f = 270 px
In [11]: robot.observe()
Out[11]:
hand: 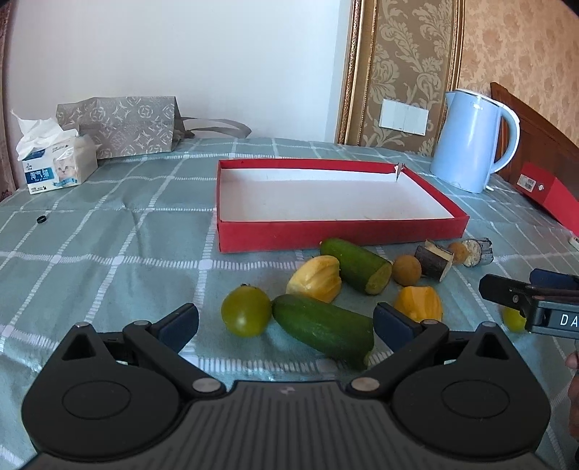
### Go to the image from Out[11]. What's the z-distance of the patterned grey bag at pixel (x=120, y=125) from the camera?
439mm

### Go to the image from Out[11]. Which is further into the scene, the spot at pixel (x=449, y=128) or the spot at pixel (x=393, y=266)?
the spot at pixel (x=449, y=128)

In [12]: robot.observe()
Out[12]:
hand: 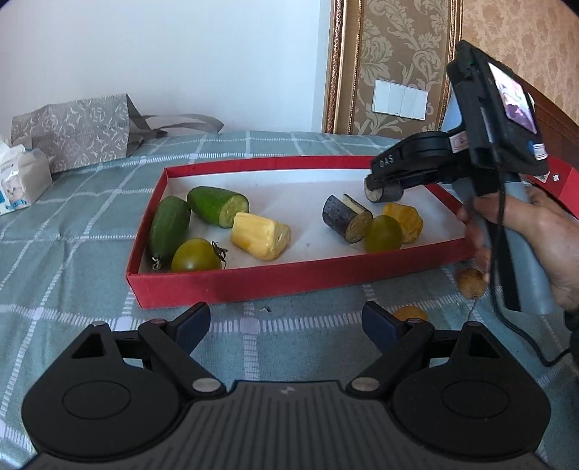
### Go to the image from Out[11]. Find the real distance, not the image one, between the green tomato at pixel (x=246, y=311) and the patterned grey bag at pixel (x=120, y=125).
502mm

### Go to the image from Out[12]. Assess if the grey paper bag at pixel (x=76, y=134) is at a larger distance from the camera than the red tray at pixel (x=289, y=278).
yes

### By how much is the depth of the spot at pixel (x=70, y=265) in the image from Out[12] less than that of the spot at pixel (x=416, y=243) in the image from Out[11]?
107mm

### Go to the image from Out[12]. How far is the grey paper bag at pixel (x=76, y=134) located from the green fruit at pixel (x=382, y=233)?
514mm

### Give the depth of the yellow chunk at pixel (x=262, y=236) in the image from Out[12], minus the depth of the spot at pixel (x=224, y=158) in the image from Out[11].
-286mm

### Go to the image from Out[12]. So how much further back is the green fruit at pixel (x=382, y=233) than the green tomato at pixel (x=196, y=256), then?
40mm

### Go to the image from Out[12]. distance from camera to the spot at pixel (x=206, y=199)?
238mm

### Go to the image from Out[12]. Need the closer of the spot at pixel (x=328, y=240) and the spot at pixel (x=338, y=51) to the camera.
the spot at pixel (x=328, y=240)

